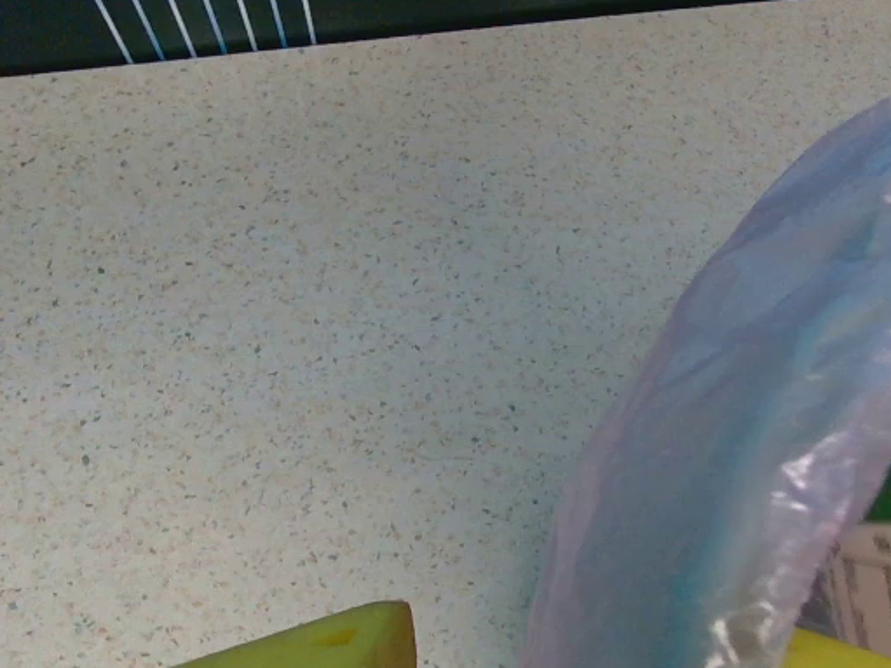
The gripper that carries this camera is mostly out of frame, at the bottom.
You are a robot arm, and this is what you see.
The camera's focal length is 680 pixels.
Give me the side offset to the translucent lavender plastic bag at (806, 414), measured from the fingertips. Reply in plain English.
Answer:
Taken left-right from the claw, the translucent lavender plastic bag at (806, 414) is located 2.2 centimeters to the right.
